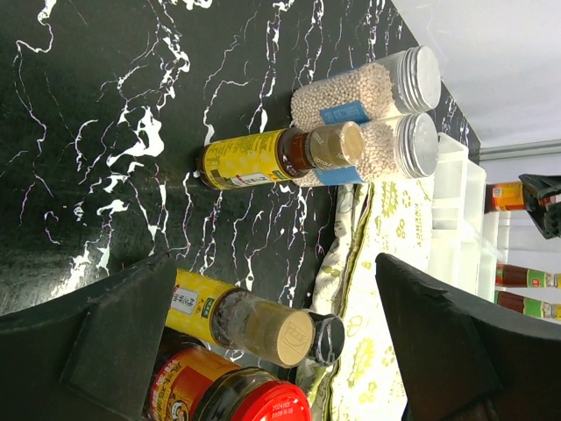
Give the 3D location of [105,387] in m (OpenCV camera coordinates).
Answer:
(-0.045, 0.045, 0.087)

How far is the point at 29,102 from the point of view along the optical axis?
21.9 cm

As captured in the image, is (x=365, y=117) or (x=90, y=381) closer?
(x=90, y=381)

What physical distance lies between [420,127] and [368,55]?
28.2cm

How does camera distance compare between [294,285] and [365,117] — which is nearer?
[365,117]

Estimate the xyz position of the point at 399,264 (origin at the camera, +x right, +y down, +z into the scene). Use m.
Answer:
(0.043, 0.019, 0.126)

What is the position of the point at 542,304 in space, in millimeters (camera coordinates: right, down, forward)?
(526, 184, 682)

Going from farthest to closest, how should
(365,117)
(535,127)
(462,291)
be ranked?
(535,127) → (365,117) → (462,291)

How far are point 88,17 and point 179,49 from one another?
71 millimetres

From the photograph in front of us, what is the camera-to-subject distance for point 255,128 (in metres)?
0.36

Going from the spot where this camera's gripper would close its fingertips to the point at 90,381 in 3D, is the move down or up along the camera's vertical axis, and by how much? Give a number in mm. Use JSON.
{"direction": "down", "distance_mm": 21}

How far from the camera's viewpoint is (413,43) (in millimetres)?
636

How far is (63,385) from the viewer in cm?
7.0

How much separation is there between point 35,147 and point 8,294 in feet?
0.31

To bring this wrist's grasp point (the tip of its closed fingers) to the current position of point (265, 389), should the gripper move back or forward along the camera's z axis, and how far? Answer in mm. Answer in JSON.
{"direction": "forward", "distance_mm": 39}

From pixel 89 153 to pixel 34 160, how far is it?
0.03 m

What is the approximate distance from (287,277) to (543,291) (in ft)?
2.33

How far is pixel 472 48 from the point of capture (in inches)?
25.11

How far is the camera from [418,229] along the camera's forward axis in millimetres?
549

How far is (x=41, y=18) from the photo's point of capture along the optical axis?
224mm

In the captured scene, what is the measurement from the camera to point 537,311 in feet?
2.23

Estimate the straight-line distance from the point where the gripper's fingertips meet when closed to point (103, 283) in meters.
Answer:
0.07

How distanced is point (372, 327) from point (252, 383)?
0.976 ft

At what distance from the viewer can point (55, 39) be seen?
0.23m

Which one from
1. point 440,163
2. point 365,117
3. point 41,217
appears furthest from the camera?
point 440,163

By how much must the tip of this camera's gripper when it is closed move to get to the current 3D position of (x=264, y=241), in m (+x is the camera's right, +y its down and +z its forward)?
(-0.017, 0.010, 0.215)

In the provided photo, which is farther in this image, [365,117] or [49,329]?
[365,117]
